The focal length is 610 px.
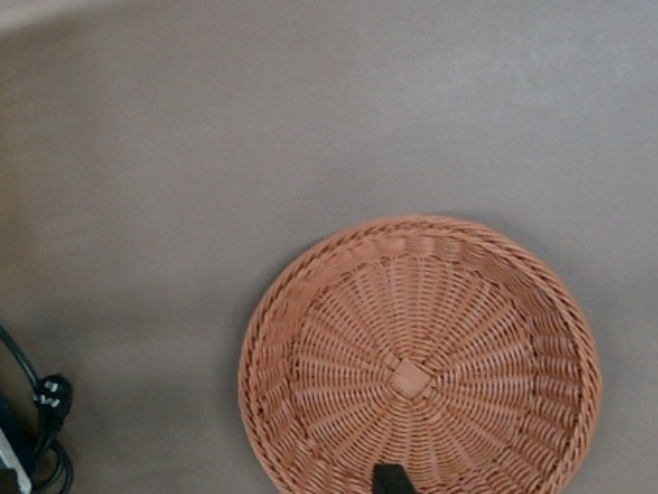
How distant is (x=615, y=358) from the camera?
55.0cm

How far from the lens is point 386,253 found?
526 millimetres

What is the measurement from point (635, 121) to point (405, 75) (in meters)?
0.19

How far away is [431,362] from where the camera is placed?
543mm

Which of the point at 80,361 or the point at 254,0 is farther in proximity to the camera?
the point at 80,361

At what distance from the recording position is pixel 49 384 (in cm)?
55.3

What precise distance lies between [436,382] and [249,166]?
25.5 centimetres

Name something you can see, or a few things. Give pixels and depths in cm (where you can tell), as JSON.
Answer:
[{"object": "basket", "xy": [419, 378], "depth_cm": 54.6}, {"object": "black cable", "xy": [53, 398]}]

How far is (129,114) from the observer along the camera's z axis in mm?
538

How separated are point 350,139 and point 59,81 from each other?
10.64 inches

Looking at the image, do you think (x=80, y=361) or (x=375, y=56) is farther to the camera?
(x=80, y=361)

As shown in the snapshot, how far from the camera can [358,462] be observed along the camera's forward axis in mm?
555

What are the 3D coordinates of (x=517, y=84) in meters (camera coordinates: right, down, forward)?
(0.155, -0.135, 0.523)

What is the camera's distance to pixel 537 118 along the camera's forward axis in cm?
52.6

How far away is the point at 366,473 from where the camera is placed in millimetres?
555

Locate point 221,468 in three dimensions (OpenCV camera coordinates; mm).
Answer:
(-106, 219, 578)

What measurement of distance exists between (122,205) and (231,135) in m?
0.12
